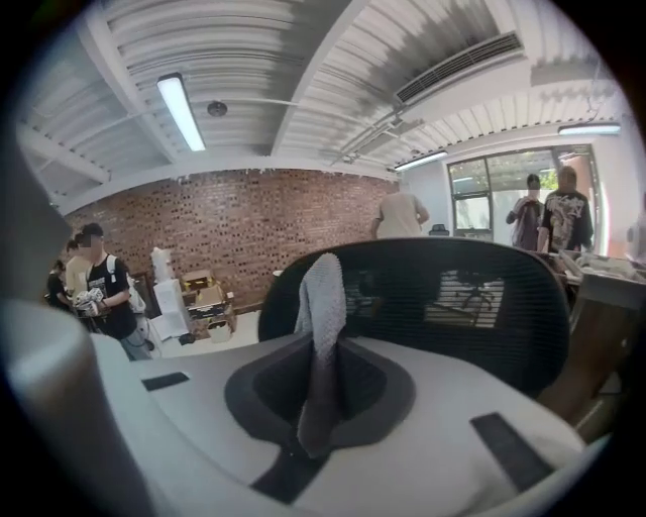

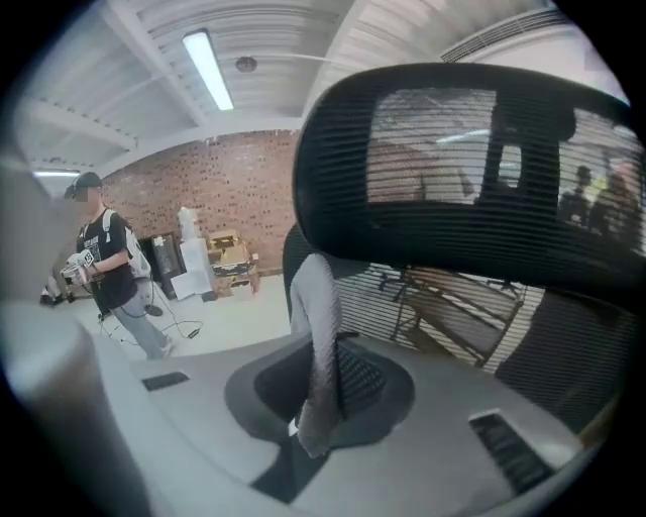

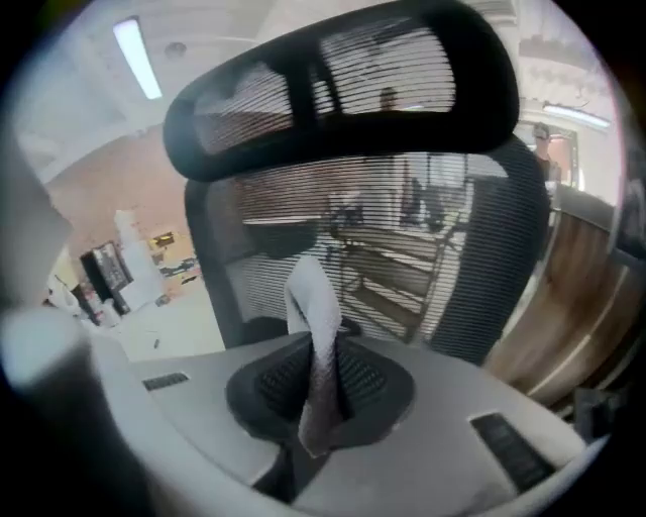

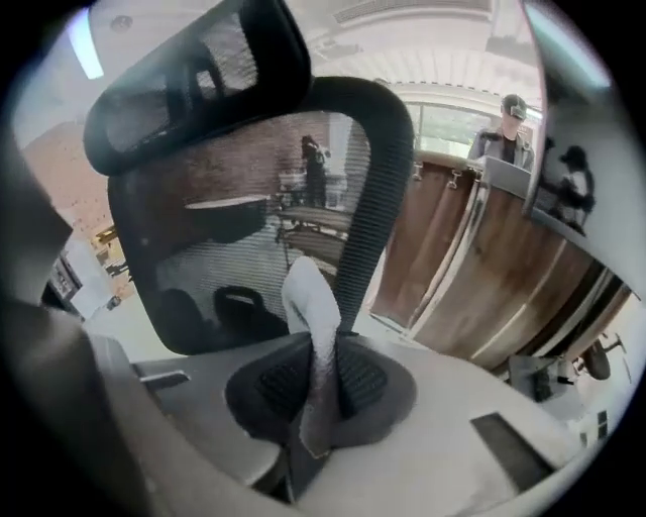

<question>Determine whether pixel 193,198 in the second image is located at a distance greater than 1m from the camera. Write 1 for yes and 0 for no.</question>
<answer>1</answer>
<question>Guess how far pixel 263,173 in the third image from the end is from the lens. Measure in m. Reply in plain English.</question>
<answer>The estimated depth of pixel 263,173 in the third image from the end from the camera is 1.93m.</answer>
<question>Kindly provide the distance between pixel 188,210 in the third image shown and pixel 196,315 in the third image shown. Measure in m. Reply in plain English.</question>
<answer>A straight line from pixel 188,210 in the third image shown to pixel 196,315 in the third image shown would be 1.71m long.</answer>
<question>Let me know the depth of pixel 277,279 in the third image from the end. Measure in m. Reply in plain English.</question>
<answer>Pixel 277,279 in the third image from the end has a depth from the camera of 2.29m.</answer>
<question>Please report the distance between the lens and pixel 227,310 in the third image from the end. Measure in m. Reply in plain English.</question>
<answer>Looking through the camera, pixel 227,310 in the third image from the end is about 1.57m away.</answer>
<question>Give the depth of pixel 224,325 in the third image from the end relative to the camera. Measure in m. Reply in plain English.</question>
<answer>From the lens, pixel 224,325 in the third image from the end is about 1.35m away.</answer>
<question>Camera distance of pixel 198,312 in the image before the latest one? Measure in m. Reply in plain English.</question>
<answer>The image puts pixel 198,312 in the image before the latest one at a depth of 1.34m.</answer>
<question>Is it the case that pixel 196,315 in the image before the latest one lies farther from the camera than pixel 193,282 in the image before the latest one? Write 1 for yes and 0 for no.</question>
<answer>0</answer>
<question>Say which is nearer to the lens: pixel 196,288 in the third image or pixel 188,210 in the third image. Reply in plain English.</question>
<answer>For pixel 196,288 in the third image versus pixel 188,210 in the third image, closer to the camera is pixel 188,210 in the third image.</answer>
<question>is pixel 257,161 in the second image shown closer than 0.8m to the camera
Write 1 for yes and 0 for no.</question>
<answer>0</answer>
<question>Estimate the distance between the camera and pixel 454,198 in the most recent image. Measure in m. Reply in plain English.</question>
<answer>From where the picture was taken, pixel 454,198 in the most recent image is about 0.36m away.</answer>
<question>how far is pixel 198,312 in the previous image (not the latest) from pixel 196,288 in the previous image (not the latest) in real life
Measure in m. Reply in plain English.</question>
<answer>The Euclidean distance from pixel 196,288 in the previous image (not the latest) to pixel 198,312 in the previous image (not the latest) measures 0.35m.</answer>
